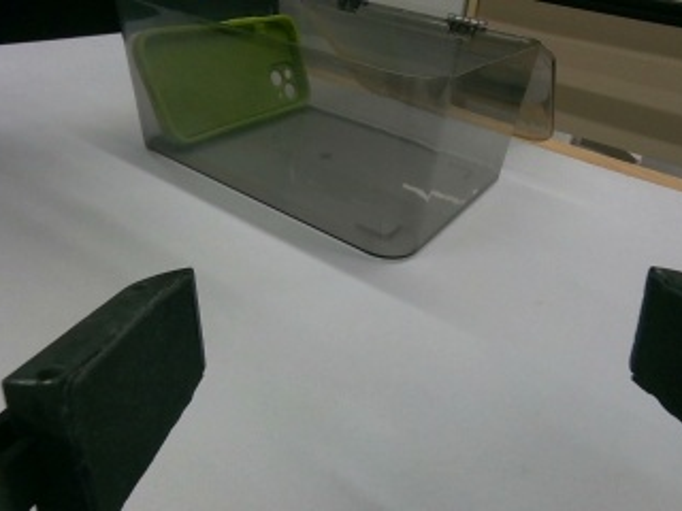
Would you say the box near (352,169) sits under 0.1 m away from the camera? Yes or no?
no
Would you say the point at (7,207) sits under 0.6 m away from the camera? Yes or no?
yes
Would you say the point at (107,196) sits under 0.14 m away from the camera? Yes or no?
no
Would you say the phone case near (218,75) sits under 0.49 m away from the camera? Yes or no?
yes
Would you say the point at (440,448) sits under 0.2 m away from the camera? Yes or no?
yes
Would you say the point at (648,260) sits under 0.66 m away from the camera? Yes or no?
yes
